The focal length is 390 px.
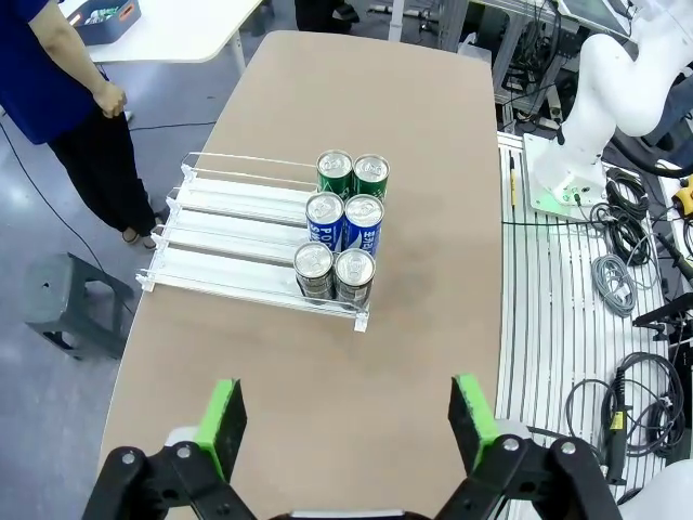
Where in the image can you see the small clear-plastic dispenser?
(232, 221)

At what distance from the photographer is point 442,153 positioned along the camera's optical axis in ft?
2.438

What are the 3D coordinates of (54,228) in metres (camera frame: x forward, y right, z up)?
(1.650, -1.555, 0.184)

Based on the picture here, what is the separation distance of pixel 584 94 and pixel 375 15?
2.312 m

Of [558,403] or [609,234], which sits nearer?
[558,403]

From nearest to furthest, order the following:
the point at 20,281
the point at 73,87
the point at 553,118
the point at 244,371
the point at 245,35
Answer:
1. the point at 244,371
2. the point at 73,87
3. the point at 20,281
4. the point at 553,118
5. the point at 245,35

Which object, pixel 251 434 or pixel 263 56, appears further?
pixel 263 56

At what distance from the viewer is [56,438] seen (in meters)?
1.224

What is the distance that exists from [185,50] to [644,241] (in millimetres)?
1335

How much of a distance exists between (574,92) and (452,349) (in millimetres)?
2258

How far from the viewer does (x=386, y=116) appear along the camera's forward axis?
2.545 ft

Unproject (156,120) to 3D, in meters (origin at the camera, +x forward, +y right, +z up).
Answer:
(1.910, -1.074, 0.797)

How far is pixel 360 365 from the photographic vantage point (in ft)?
1.870

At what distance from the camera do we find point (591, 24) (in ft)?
4.045

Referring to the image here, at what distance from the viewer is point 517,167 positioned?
36.04 inches

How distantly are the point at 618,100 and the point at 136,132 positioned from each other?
2.182 meters

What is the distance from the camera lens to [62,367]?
4.466 ft

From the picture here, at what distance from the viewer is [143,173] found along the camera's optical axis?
5.832 feet
